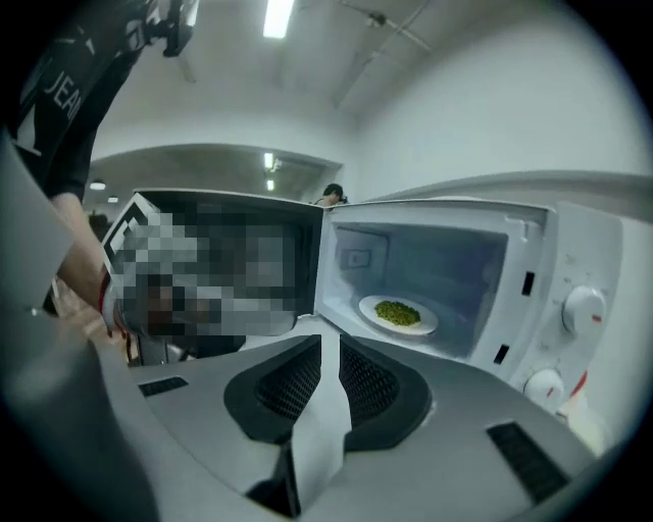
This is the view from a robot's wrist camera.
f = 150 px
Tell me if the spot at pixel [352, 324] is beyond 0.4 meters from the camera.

No.

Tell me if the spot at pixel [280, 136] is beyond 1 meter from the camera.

Yes.

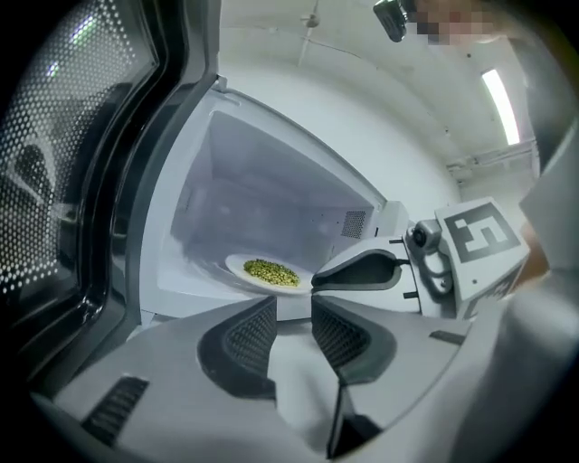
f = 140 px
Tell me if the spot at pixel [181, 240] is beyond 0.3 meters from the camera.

No.

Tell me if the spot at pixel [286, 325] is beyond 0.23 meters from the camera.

No.

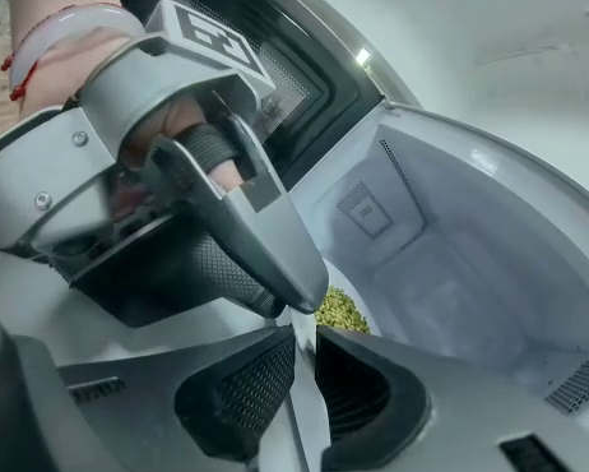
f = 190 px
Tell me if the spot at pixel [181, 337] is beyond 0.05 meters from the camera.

Yes.

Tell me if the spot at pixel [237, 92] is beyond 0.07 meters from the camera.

Yes.

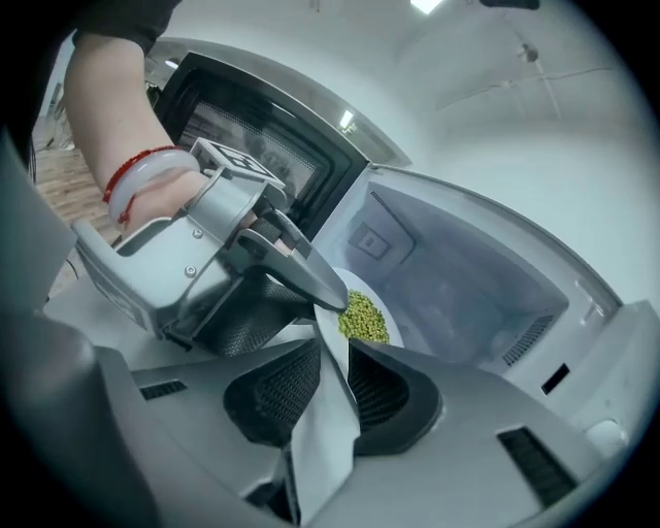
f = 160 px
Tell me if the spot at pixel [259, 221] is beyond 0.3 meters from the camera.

No.

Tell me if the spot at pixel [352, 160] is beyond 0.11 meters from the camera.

Yes.

